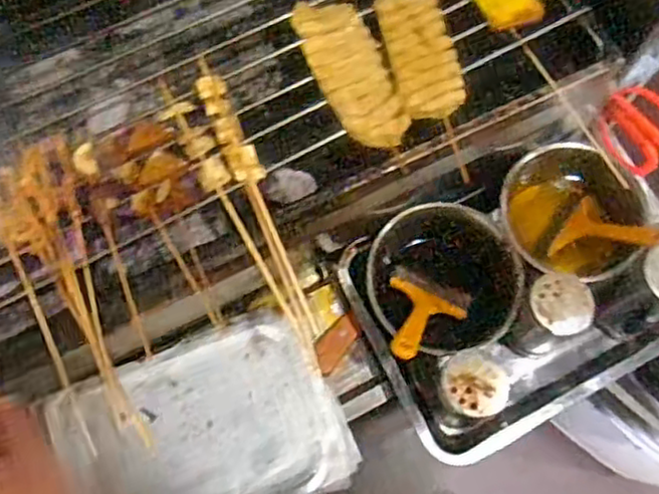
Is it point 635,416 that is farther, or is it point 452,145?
point 635,416

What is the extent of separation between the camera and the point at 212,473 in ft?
2.504

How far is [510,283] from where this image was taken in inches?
29.43

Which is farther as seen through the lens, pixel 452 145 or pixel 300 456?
pixel 300 456

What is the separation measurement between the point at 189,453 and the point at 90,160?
33.0cm

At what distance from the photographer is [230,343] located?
0.799 meters

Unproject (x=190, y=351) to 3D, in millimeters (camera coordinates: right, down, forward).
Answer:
(-154, 114, 801)

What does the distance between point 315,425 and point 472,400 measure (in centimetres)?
18.3

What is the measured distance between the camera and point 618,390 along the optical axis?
3.200 ft

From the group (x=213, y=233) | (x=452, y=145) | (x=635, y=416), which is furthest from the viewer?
(x=635, y=416)

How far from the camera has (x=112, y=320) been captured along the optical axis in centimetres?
70.0

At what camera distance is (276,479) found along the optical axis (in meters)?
0.749

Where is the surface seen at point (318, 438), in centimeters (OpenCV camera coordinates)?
(-0.9, 19.5, 74.9)

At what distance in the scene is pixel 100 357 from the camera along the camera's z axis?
61.4 cm

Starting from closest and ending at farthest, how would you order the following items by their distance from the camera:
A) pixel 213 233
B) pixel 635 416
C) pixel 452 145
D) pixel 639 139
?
1. pixel 452 145
2. pixel 213 233
3. pixel 639 139
4. pixel 635 416

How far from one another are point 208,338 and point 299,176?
229 millimetres

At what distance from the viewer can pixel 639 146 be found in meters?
0.818

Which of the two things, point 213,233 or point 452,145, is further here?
point 213,233

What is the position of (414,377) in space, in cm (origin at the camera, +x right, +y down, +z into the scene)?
(9.8, 14.4, 80.6)

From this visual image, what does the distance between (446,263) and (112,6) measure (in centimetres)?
47.5

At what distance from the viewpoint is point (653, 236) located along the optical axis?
0.740m

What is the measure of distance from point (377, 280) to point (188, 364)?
23.1cm

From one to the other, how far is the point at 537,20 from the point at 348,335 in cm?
40.8
